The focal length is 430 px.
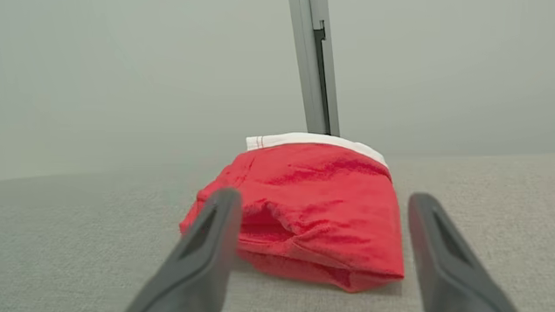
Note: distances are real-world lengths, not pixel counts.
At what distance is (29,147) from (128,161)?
249 millimetres

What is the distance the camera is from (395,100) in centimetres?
78.1

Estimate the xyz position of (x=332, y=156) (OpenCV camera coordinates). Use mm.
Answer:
(51, -1, 388)

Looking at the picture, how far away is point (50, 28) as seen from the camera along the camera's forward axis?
0.899 m

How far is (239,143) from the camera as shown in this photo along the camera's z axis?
35.08 inches

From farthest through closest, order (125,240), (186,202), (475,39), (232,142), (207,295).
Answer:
(232,142)
(475,39)
(186,202)
(125,240)
(207,295)

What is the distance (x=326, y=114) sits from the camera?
0.843m

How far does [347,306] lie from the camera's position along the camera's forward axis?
0.906ft

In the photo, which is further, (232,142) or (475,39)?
(232,142)

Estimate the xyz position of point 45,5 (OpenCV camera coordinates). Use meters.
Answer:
(-0.446, -0.291, 0.881)

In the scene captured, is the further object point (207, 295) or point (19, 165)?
point (19, 165)

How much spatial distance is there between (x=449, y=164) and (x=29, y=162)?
973mm

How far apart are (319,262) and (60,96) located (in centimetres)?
85.4

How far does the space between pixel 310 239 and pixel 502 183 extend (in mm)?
239

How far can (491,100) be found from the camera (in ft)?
2.405

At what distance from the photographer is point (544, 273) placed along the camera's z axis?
27.3 cm

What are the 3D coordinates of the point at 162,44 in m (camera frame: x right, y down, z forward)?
(-0.218, -0.214, 0.852)

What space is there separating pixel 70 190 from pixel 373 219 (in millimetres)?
425

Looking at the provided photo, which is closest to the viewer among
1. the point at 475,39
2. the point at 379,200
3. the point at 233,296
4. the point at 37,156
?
the point at 233,296

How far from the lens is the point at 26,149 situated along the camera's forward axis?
104.1 centimetres

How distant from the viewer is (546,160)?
44.2cm

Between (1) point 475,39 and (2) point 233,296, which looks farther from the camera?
(1) point 475,39

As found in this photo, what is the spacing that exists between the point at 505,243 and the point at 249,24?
24.36 inches
